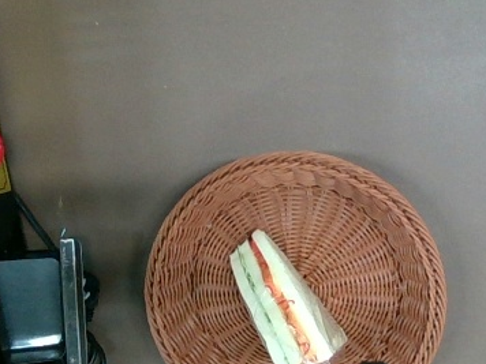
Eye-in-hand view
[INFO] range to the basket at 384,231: 524 mm
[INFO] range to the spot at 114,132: 568 mm
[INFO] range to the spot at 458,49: 502 mm
